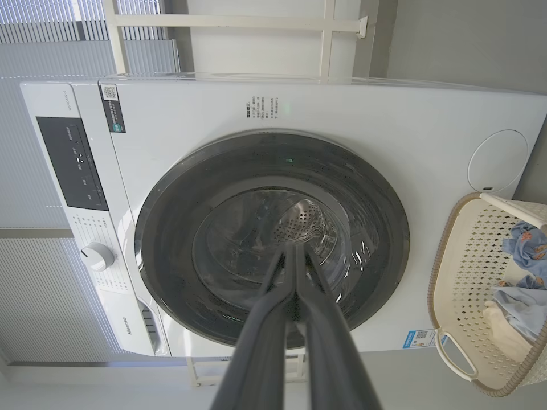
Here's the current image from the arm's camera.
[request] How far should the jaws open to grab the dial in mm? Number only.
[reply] 54
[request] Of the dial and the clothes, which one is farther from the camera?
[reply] dial
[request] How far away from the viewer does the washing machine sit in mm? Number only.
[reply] 416
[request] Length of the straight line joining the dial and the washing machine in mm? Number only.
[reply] 530
